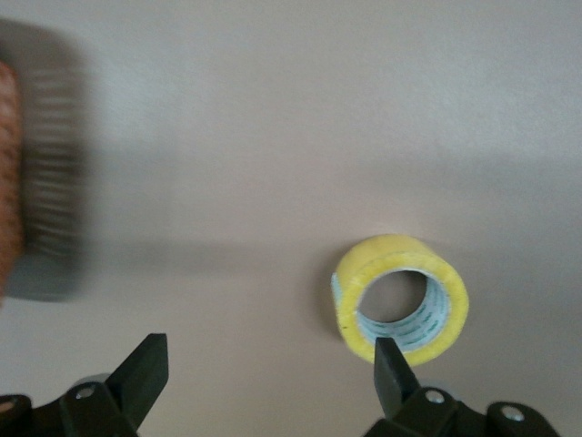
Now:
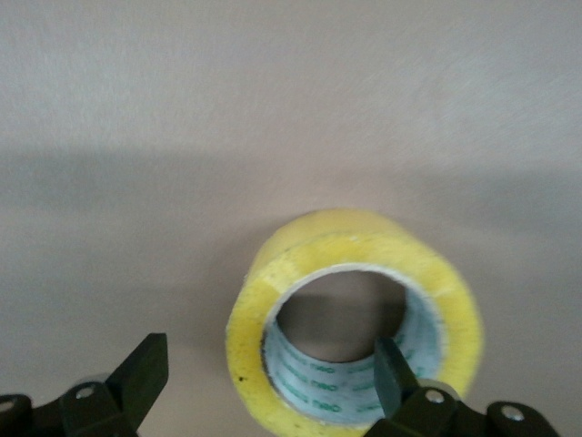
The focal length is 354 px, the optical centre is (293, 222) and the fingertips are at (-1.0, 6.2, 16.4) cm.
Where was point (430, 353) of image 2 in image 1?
[441, 312]
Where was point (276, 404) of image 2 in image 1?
[362, 341]
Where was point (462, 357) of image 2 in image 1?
[458, 313]
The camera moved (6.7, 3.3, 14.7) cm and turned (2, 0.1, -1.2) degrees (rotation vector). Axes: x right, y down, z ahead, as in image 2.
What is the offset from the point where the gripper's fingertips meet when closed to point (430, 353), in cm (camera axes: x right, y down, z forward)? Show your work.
Same point in image 1: (441, 312)
Lens distortion: small
Corrected for the turn = (441, 312) rotated by (-2, -0.1, 1.2) degrees = (440, 328)
Disparity in y = 328 - 353 = -25 px
Pixels from centre = 328 - 222 = 106 px
Depth = (focal length × move down - pixels from centre × move ahead) / disparity = (354 × 3.3 - 106 × 14.7) / (-25) = (1168.2 - 1558.2) / (-25) = -390 / (-25) = 15.6 cm
Right of the camera = (x - centre x) × depth / focal length = (430 - 293) × 15.6 / 354 = 6.0 cm
Down from the camera = (y - centre y) × depth / focal length = (353 - 222) × 15.6 / 354 = 5.8 cm
Offset = (right, down, depth) - fingertips = (6.0, 5.8, 15.6) - (-1.0, 6.2, 16.4) = (7.0, -0.4, -0.8) cm
Between the fingers? no
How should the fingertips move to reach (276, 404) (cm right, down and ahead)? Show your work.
Same point in image 1: (362, 341)
Lens distortion: small
Corrected for the turn = (362, 341) rotated by (-2, -0.1, 1.2) degrees = (360, 356)
Disparity in x = 360 - 276 = 84 px
Pixels from centre = 360 - 293 = 67 px
Depth = (focal length × move right - pixels from centre × move ahead) / disparity = (354 × 6.7 - 67 × 14.7) / 84 = (2371.8 - 984.9) / 84 = 1386.9 / 84 = 16.5 cm
Right of the camera = (x - centre x) × depth / focal length = (276 - 293) × 16.5 / 354 = -0.8 cm
Down from the camera = (y - centre y) × depth / focal length = (404 - 222) × 16.5 / 354 = 8.5 cm
Offset = (right, down, depth) - fingertips = (-0.8, 8.5, 16.5) - (-1.0, 6.2, 16.4) = (0.2, 2.3, 0.1) cm
Between the fingers? no
